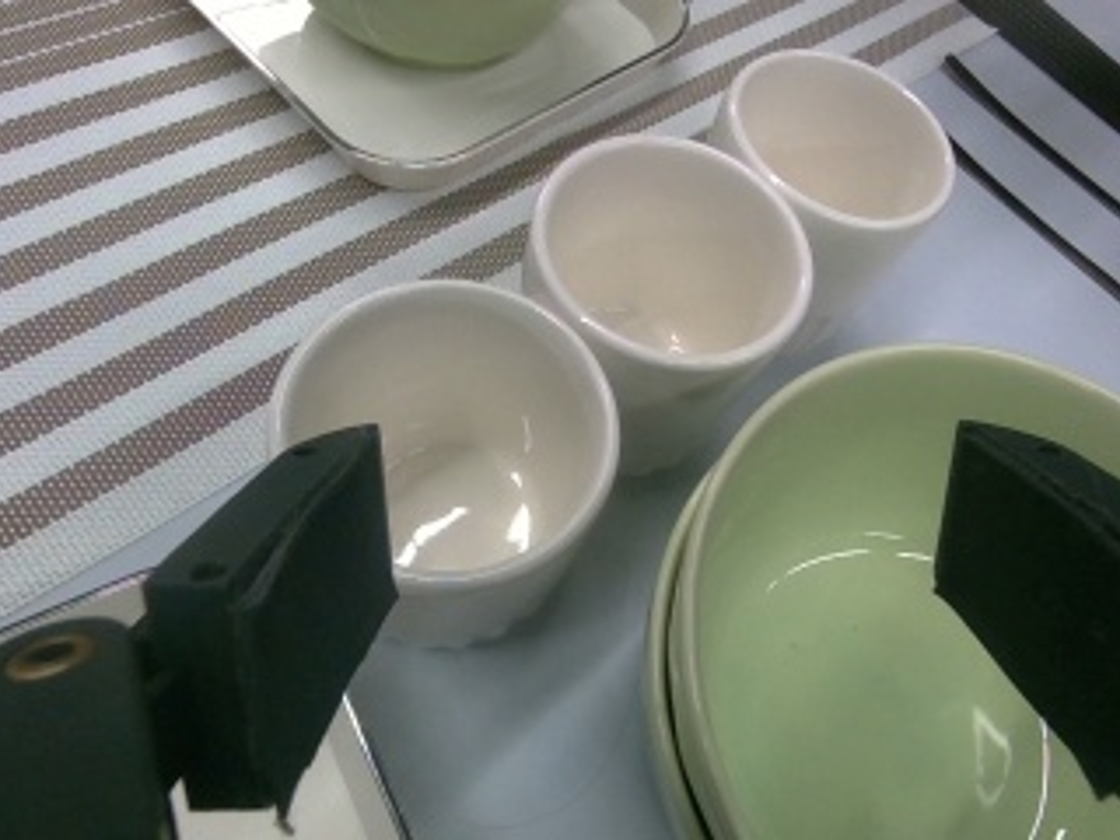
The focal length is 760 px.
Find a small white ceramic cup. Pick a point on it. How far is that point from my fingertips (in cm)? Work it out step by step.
Where the fingertips would meet: pixel (657, 470), depth ≈ 11.4 cm
Small white ceramic cup: pixel (666, 253), depth ≈ 20.6 cm
Ahead = object depth − fingertip depth = 20.6 − 11.4 = 9.2 cm
Right of the fingertips ≈ 1.0 cm
Down from the fingertips ≈ -5.2 cm
Total distance = √(ahead² + right² + down²) = √(9.2² + 1.0² + (-5.2)²) = 10.6 cm
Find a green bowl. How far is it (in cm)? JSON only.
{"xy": [862, 733], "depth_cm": 16.9}
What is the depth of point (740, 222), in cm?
18.5
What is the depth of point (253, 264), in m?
0.221
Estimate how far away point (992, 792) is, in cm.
16.9
